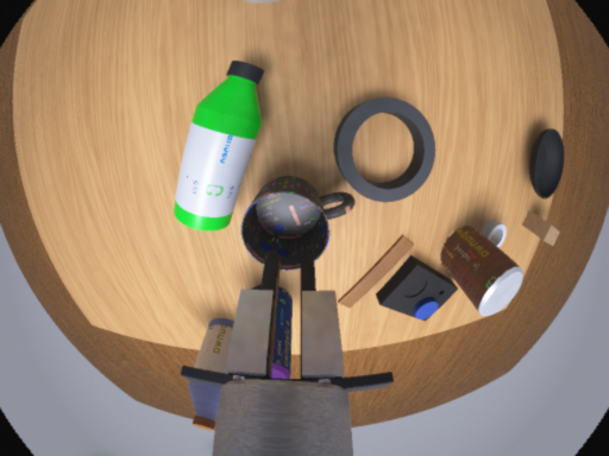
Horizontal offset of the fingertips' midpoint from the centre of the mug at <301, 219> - 0.6 cm
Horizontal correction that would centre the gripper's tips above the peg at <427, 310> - 24.4 cm
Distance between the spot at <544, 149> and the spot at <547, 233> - 13.9 cm
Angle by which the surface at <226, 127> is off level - 20°
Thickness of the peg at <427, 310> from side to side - 3.9 cm
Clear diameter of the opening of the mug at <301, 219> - 7.4 cm
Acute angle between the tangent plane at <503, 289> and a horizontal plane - 1°
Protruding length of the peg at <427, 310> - 1.1 cm
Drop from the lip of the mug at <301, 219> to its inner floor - 5.9 cm
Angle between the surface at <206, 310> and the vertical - 90°
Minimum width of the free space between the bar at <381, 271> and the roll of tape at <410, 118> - 5.9 cm
